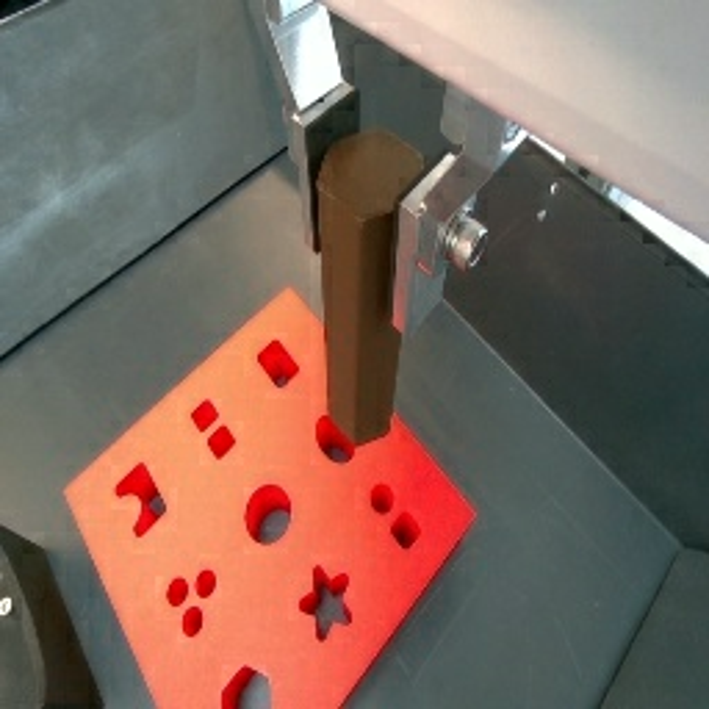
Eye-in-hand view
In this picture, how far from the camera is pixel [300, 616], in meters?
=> 0.301 meters
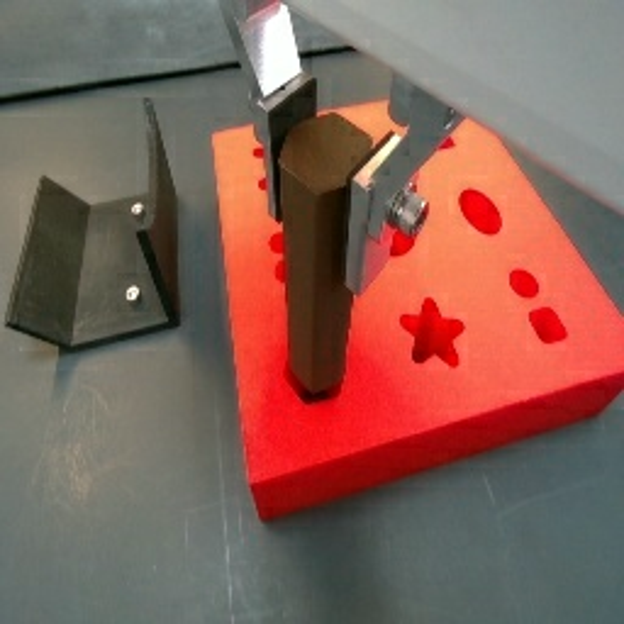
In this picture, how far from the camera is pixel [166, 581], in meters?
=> 0.206 meters
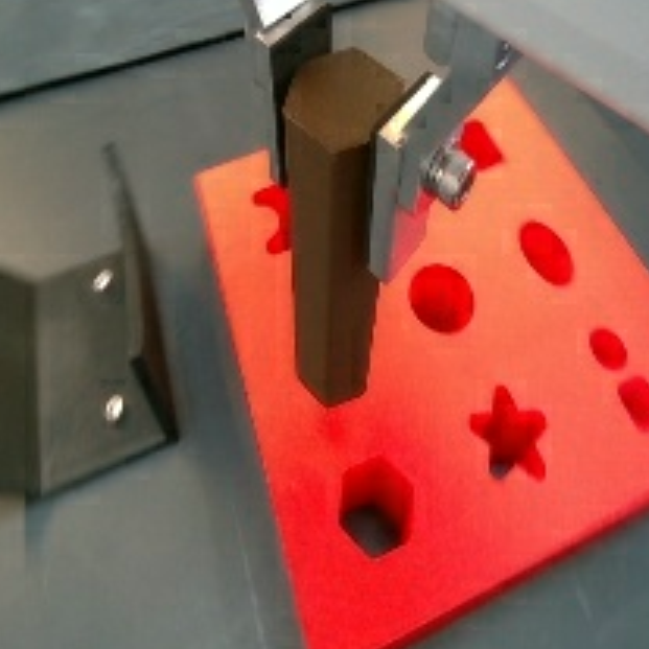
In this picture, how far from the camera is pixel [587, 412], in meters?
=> 0.242 meters
